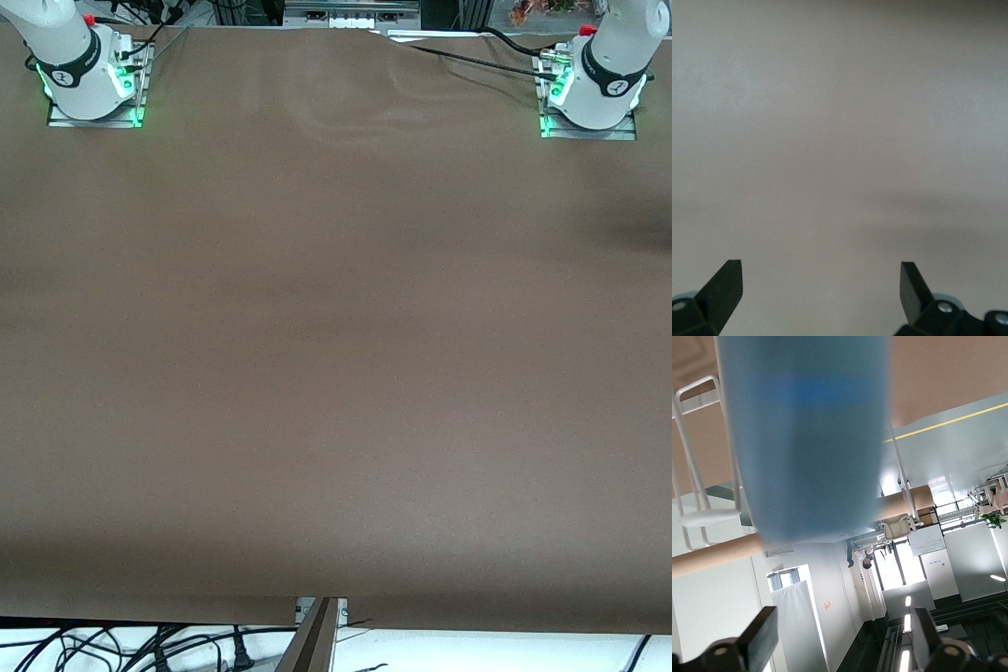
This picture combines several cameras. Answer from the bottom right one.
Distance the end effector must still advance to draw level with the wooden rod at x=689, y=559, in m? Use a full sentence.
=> Only counting the approach direction, the wooden rod at x=689, y=559 is forward of the fingertip plane by 0.02 m.
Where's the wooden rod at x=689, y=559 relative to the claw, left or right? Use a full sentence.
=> The wooden rod at x=689, y=559 is positioned to the gripper's left.
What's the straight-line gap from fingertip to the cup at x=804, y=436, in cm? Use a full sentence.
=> The distance from the fingertips to the cup at x=804, y=436 is 10 cm.
